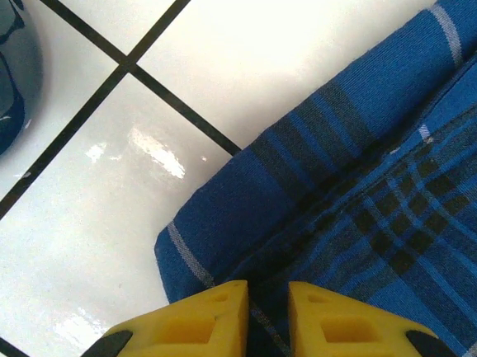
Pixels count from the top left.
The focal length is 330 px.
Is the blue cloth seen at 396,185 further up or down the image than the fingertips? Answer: Up.
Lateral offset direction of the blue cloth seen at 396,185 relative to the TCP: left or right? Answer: Right.
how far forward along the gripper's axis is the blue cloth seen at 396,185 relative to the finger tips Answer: Approx. 30 millimetres.
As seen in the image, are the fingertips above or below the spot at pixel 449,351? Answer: Above.
